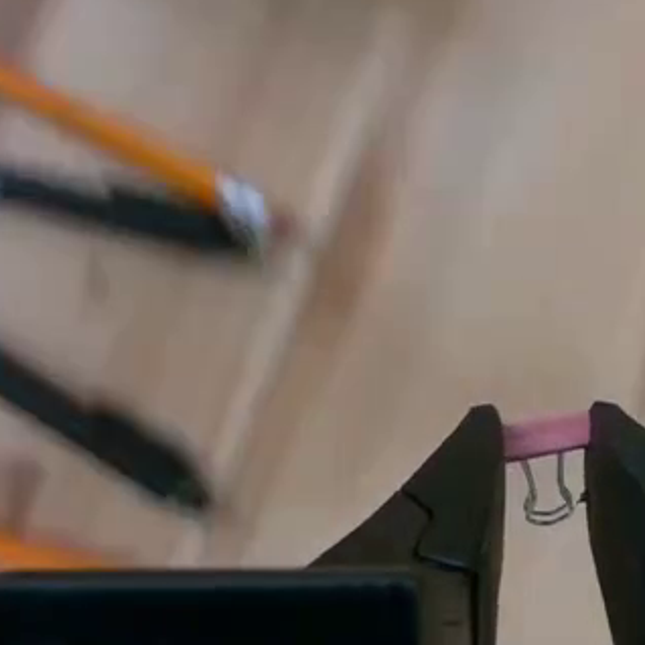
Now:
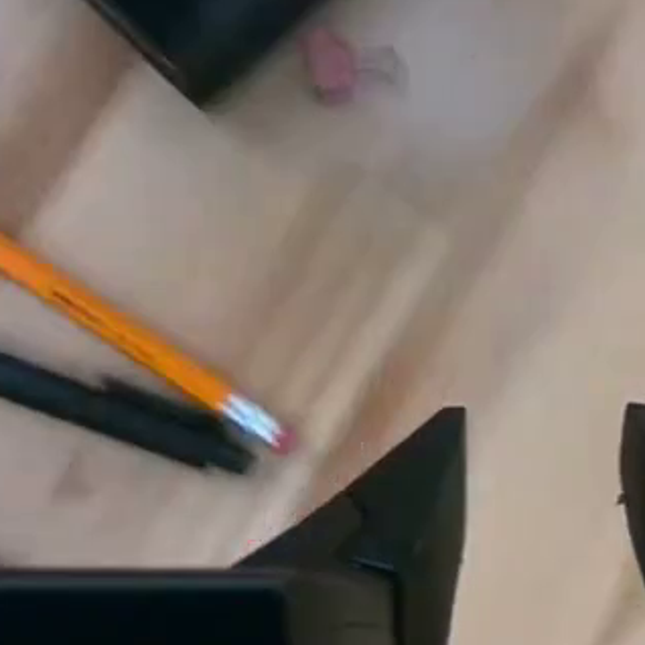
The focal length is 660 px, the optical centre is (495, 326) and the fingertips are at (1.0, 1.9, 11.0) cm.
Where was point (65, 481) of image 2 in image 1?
[88, 285]
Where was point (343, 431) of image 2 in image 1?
[334, 224]
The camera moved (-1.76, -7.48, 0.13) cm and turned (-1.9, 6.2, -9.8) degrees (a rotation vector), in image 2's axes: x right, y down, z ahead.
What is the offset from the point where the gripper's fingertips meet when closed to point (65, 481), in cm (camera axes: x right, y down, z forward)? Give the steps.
Same point in image 1: (88, 285)
Lens distortion: small
Corrected for the turn = (88, 285) rotated by (1.9, -6.2, 9.8) degrees = (-4, 178)
Disparity in y = 178 - 481 = -303 px
Pixels from centre = 178 - 326 = -148 px
Depth = (focal length * move down - pixels from centre * move ahead) / disparity = (660 * (-7.48) - (-148) * 0.13) / (-303) = (-4936.8 - (-19.24)) / (-303) = -4917.56 / (-303) = 16.2 cm
Right of the camera ~ -10.7 cm
Down from the camera ~ 3.9 cm
Offset = (right, down, depth) - fingertips = (-10.7, 3.9, 16.2) - (1.0, 1.9, 11.0) = (-11.7, 2.0, 5.2) cm
Would the fingertips close on that exact spot? no
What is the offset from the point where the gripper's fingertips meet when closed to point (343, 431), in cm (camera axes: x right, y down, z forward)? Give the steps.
Same point in image 1: (334, 224)
Lens distortion: small
Corrected for the turn = (334, 224) rotated by (1.9, -6.2, 9.8) degrees = (278, 165)
Disparity in y = 165 - 431 = -266 px
Pixels from centre = 165 - 326 = -161 px
Depth = (focal length * move down - pixels from centre * move ahead) / disparity = (660 * (-7.48) - (-161) * 0.13) / (-266) = (-4936.8 - (-20.93)) / (-266) = -4915.87 / (-266) = 18.5 cm
Right of the camera = (x - centre x) * depth / focal length = (343 - 495) * 18.5 / 660 = -4.3 cm
Down from the camera = (y - centre y) * depth / focal length = (431 - 326) * 18.5 / 660 = 2.9 cm
Offset = (right, down, depth) - fingertips = (-4.3, 2.9, 18.5) - (1.0, 1.9, 11.0) = (-5.3, 1.0, 7.5) cm
Would the fingertips close on that exact spot? no
